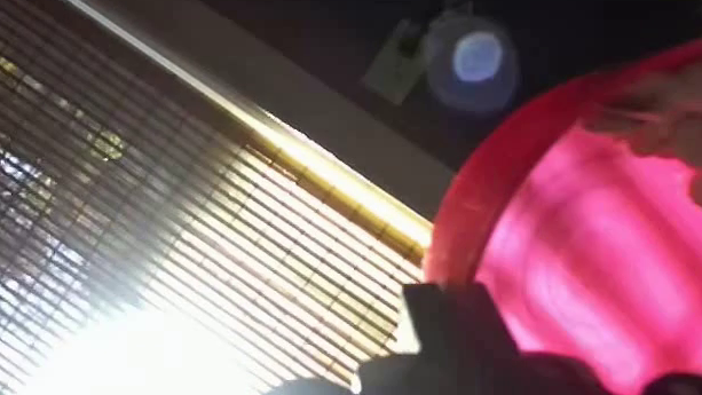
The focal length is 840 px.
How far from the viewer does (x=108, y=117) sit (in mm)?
1288

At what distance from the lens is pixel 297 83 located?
1267 millimetres

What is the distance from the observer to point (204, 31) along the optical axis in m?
1.263

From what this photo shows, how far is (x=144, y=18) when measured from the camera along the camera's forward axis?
1.253 meters

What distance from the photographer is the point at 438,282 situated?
16.5 centimetres

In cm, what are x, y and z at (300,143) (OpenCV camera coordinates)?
(-7.8, -8.1, 127.2)

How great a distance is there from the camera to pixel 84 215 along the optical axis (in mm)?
1277

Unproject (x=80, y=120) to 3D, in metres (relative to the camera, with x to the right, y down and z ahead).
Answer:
(-0.420, -0.119, 1.286)

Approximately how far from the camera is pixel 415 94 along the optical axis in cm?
131.0

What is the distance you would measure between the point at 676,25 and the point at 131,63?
82.0 cm

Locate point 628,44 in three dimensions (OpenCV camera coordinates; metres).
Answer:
(0.411, -0.228, 1.297)

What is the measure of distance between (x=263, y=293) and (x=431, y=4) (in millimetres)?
513

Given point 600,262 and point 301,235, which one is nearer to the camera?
point 600,262

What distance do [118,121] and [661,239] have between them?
46.44 inches

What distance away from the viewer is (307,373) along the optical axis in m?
1.274

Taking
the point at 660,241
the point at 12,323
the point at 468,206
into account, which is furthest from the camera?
the point at 12,323

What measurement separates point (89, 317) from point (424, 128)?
0.592 metres

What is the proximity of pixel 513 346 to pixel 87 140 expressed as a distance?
1231 mm

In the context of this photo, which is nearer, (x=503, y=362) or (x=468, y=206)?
(x=503, y=362)

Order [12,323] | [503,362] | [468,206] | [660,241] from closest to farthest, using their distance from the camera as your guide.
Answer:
[503,362]
[468,206]
[660,241]
[12,323]

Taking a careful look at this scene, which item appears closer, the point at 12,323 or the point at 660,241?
the point at 660,241

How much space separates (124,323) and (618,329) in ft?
3.800

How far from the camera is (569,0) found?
130.4 cm
